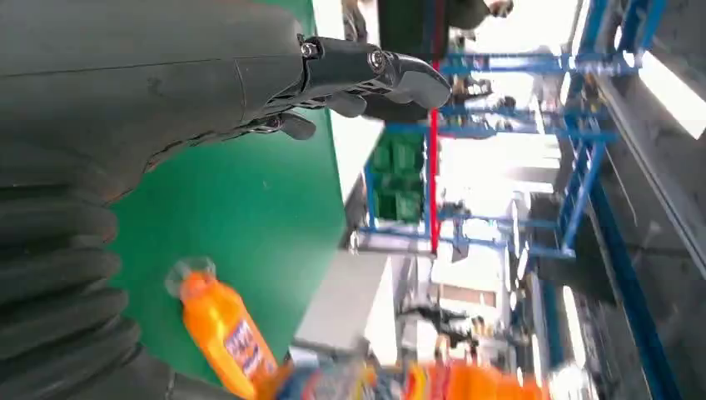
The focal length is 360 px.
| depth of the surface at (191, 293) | 46.8 centimetres |
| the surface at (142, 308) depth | 44.3 centimetres |
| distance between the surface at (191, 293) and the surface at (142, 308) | 5.7 centimetres |
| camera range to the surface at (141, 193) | 43.3 centimetres |
